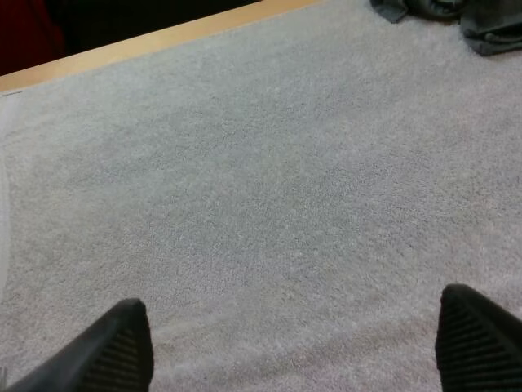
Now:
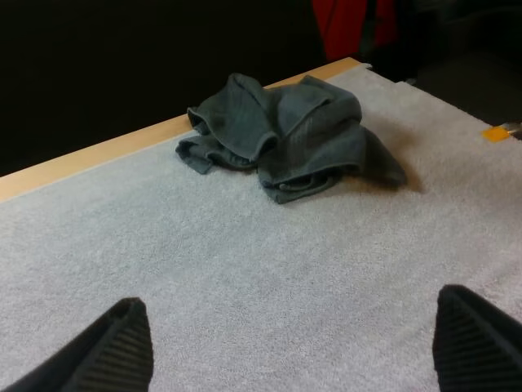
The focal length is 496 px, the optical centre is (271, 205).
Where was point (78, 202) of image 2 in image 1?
[262, 44]
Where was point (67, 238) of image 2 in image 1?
[248, 75]
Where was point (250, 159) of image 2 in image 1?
[454, 3]
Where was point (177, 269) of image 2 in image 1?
[354, 111]
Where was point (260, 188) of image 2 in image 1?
[461, 39]
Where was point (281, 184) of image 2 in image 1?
[488, 34]
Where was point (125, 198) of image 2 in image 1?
[308, 43]
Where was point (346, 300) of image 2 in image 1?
out of view
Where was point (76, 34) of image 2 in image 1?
out of view
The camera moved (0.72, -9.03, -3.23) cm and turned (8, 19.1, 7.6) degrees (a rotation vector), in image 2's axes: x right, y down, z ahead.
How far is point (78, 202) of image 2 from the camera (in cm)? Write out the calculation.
Same point in image 1: (262, 44)
Lens distortion: small
Without the rotation = (262, 44) rotated by (-8, -19.1, -7.6) degrees = (75, 124)
Disparity in y = 124 - 202 = -78 px
Pixels from centre = 124 - 205 = -81 px
Depth = (focal length · move down - pixels from centre · move ahead) / disparity = (496 · (-9.03) - (-81) · (-3.23)) / (-78) = (-4478.88 - 261.63) / (-78) = -4740.51 / (-78) = 60.8 cm
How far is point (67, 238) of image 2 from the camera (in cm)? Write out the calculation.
Same point in image 1: (248, 75)
Lens distortion: small
Without the rotation = (248, 75) rotated by (-8, -19.1, -7.6) degrees = (62, 156)
Disparity in y = 156 - 238 = -82 px
Pixels from centre = 156 - 205 = -49 px
Depth = (focal length · move down - pixels from centre · move ahead) / disparity = (496 · (-9.03) - (-49) · (-3.23)) / (-82) = (-4478.88 - 158.27) / (-82) = -4637.15 / (-82) = 56.6 cm
